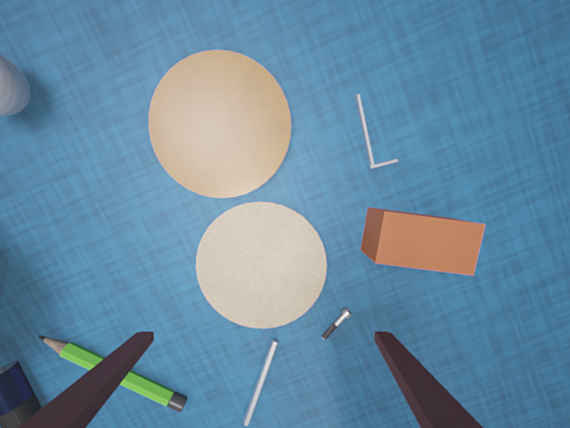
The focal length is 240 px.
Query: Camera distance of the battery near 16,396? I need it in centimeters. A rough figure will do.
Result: Maybe 18 cm.
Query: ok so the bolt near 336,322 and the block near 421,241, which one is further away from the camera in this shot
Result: The bolt is further away.
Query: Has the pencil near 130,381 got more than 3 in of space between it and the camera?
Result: yes
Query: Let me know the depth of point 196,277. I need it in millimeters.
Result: Around 182 mm.
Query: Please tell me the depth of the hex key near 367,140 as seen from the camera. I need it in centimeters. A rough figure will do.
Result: The camera is 17 cm from the hex key near 367,140.
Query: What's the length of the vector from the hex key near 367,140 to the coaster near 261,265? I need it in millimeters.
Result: Best guess: 118 mm.
